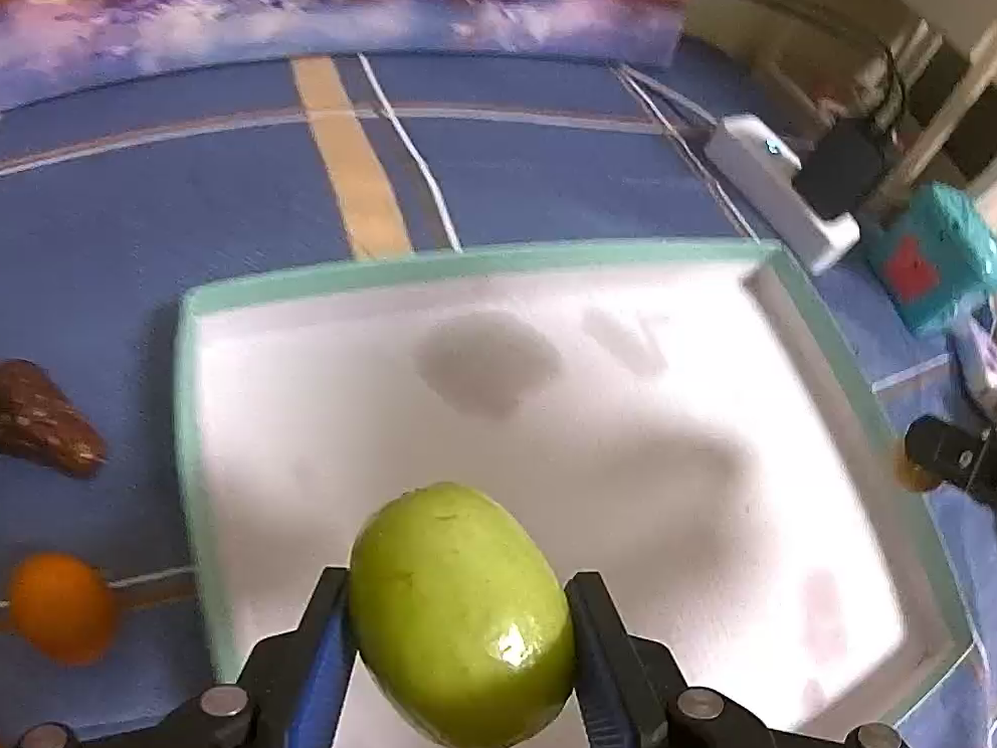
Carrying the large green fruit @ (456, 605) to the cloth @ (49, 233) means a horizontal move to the left in the frame.
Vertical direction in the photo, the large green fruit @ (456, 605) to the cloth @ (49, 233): up.
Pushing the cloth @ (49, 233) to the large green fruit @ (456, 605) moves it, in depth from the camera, closer
